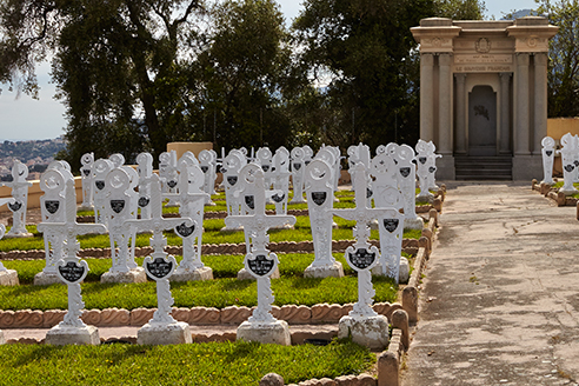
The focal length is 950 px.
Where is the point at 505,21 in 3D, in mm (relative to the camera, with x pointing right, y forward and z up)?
(8533, 36945, 6765)

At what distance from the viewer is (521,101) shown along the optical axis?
35675 mm

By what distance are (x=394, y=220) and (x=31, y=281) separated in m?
5.86

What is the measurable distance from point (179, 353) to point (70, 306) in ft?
5.47

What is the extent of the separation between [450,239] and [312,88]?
2675 cm

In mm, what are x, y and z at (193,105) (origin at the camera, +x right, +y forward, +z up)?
(-4010, 40288, 3707)

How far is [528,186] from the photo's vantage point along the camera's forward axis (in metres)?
31.1

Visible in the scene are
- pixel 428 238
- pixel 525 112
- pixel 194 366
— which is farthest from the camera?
pixel 525 112

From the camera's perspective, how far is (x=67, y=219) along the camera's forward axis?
11040 mm

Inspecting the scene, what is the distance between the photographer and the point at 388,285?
488 inches

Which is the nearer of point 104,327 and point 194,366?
point 194,366

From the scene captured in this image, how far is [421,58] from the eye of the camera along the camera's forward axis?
36664mm

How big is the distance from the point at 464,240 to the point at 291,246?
3250 mm

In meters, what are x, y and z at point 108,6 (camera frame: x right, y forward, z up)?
(-7.02, 37.36, 7.29)

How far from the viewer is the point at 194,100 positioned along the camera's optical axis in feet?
133

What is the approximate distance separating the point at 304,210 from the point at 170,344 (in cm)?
1266

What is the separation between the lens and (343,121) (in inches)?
1720

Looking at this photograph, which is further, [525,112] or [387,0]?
[387,0]

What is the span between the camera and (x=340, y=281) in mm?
12671

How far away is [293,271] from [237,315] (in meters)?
3.02

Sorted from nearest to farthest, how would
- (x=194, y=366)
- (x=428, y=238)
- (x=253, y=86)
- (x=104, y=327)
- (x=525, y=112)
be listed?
(x=194, y=366) < (x=104, y=327) < (x=428, y=238) < (x=525, y=112) < (x=253, y=86)

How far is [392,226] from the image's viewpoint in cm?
1211

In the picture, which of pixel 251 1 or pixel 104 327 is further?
pixel 251 1
